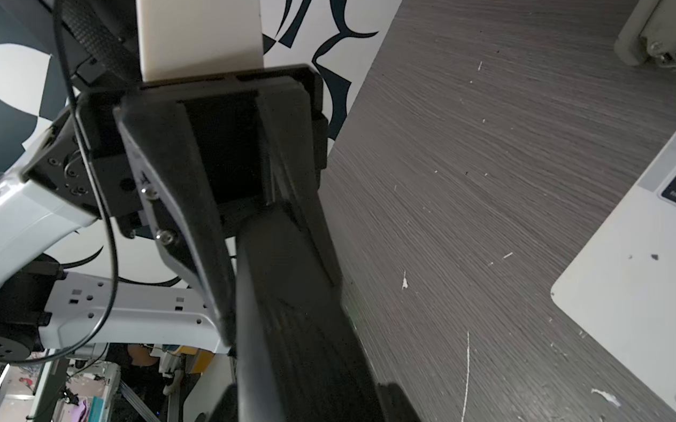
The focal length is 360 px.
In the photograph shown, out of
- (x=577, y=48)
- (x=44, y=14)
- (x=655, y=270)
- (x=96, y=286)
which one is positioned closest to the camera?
(x=44, y=14)

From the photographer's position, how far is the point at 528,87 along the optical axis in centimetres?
34.8

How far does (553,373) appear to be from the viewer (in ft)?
0.905

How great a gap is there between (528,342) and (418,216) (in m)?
0.174

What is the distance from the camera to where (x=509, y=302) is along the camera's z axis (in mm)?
314

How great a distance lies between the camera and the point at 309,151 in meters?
0.128

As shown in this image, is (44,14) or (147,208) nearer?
(147,208)

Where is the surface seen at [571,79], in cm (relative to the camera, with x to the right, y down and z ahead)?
(20.0, -10.6, 31.4)

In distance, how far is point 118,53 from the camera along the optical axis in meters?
0.166

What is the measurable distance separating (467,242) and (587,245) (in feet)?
0.357

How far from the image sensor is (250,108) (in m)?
0.138

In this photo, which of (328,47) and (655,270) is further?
(328,47)

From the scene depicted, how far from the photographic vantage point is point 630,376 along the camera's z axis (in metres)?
0.239

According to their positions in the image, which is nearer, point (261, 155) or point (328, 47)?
point (261, 155)

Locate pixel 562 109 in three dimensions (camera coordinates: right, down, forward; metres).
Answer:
(0.192, -0.082, 0.315)

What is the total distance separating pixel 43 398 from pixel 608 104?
1015 millimetres

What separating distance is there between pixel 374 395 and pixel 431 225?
0.359m

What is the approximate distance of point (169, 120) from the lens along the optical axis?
119 millimetres

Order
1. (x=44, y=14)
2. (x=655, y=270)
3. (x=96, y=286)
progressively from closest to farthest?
(x=44, y=14) < (x=655, y=270) < (x=96, y=286)

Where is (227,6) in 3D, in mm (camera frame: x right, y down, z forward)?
(-40, -68, 123)

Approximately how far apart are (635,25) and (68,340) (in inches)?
21.63

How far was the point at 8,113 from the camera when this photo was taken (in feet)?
1.701

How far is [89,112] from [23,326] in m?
0.330
